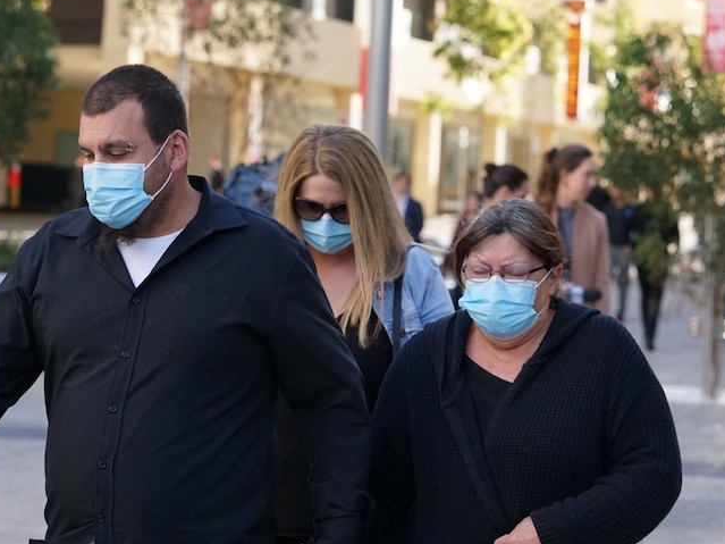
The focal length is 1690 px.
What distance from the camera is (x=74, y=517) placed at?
3531 mm

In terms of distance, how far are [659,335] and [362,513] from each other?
17.5 meters

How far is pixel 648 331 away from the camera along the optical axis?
1815 centimetres

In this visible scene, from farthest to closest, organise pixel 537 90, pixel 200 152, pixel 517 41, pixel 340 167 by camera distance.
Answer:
pixel 537 90 → pixel 200 152 → pixel 517 41 → pixel 340 167

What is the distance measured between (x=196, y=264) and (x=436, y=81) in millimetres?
49863

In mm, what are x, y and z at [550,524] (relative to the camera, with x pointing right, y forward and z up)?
(393, 3541, -526)

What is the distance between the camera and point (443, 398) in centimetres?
373

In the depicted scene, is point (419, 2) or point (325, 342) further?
point (419, 2)

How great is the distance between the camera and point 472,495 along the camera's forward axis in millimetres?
3662

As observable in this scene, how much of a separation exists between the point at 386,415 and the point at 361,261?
893mm

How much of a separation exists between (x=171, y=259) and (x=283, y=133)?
3599cm

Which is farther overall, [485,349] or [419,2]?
[419,2]

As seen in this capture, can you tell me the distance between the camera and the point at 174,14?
35.6 metres

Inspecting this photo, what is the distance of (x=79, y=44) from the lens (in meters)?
42.2

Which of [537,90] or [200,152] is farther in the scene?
[537,90]

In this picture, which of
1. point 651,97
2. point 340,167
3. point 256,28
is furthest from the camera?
point 256,28

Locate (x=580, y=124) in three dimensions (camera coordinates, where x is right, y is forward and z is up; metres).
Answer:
(8.97, 70.11, 6.08)

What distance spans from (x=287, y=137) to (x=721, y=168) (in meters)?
28.0

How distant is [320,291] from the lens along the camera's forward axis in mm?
3737

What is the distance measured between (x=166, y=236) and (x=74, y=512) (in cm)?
62

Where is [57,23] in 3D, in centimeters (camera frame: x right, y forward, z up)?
(-766, 4236, 624)

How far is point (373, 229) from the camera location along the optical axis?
469cm

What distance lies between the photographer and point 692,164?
13.8 metres
